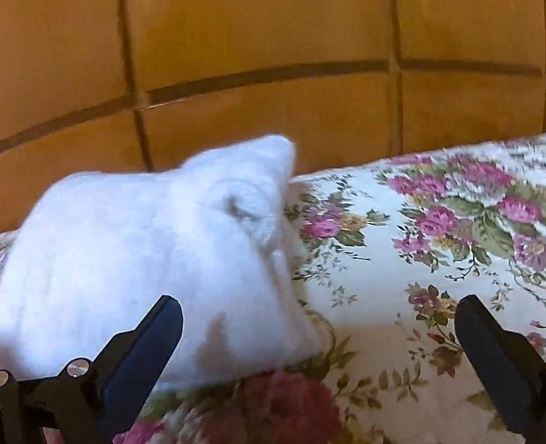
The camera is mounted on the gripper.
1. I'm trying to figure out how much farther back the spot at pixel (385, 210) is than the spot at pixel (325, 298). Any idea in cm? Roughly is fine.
9 centimeters.
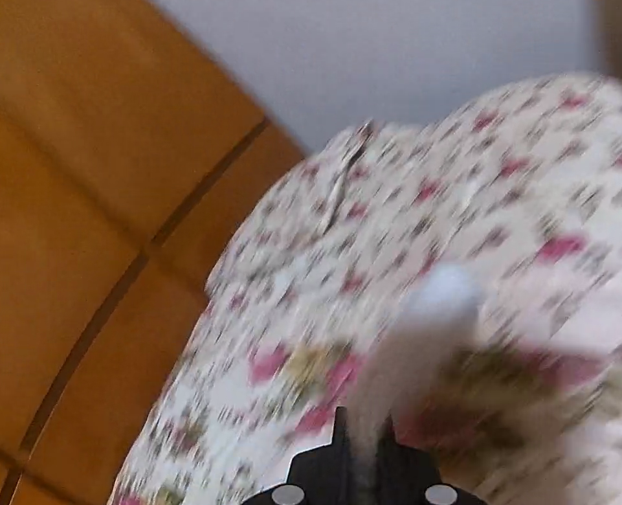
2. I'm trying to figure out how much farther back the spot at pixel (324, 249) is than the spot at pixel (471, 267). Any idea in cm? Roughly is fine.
18 centimeters.
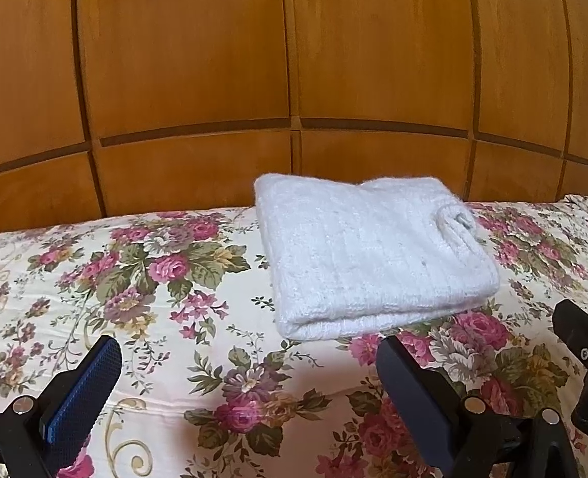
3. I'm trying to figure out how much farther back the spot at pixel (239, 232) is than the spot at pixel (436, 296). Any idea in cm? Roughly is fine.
17 centimeters.
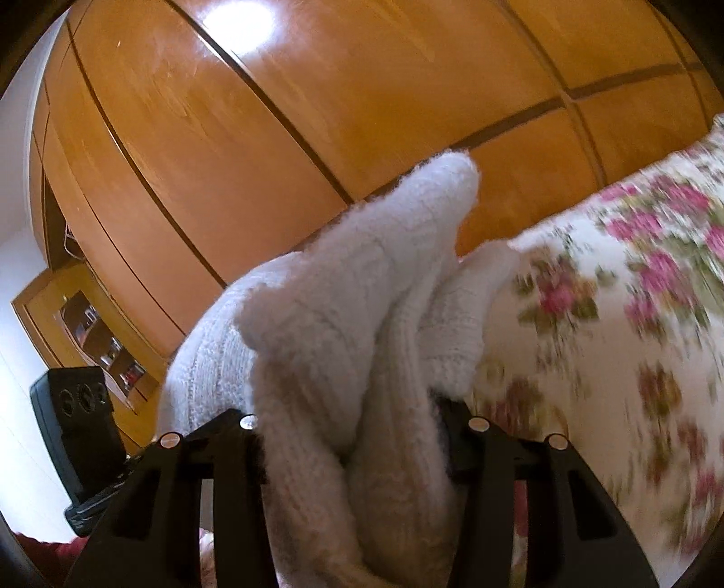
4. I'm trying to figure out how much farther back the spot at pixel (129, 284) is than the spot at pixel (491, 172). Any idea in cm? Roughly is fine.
39 centimeters.
